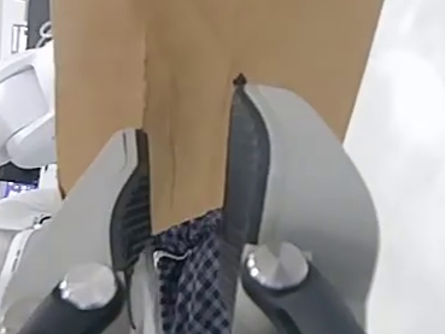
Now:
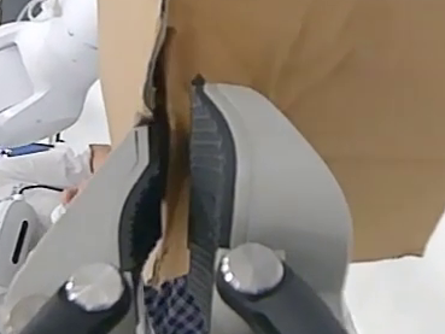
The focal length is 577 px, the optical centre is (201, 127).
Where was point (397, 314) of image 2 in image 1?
[394, 299]
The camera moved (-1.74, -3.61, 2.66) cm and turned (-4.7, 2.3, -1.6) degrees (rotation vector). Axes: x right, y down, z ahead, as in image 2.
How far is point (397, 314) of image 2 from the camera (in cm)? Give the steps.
Match in image 1: (394, 299)
Lens distortion: small
With the camera's turn undone = (394, 299) rotated by (4.7, -2.3, 1.6) degrees = (361, 252)
Disparity in y = 252 − 314 = -62 px
Pixels from centre = 252 − 127 = 125 px
Depth = (focal length × move down − pixels from centre × move ahead) / disparity = (577 × (-3.61) − 125 × 2.66) / (-62) = (-2082.97 − 332.5) / (-62) = -2415.47 / (-62) = 39.0 cm
